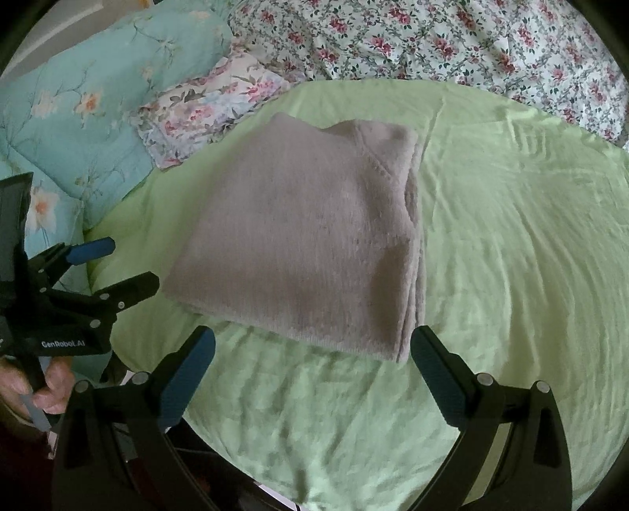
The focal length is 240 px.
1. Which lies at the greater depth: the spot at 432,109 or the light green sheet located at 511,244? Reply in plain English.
For the spot at 432,109 versus the light green sheet located at 511,244, the deeper object is the spot at 432,109.
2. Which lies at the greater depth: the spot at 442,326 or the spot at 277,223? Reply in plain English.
For the spot at 442,326 versus the spot at 277,223, the deeper object is the spot at 277,223.
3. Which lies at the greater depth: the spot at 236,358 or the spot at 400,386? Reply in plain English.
For the spot at 236,358 versus the spot at 400,386, the deeper object is the spot at 236,358.
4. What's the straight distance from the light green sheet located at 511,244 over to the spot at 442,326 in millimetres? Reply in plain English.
Straight-line distance, the light green sheet located at 511,244 to the spot at 442,326: 124 mm.
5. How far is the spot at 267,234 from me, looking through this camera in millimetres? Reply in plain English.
Along the camera's viewing axis, the spot at 267,234 is 200 mm out.
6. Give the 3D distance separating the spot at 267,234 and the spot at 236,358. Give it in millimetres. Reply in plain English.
As the crow flies, the spot at 267,234 to the spot at 236,358 is 109 mm.
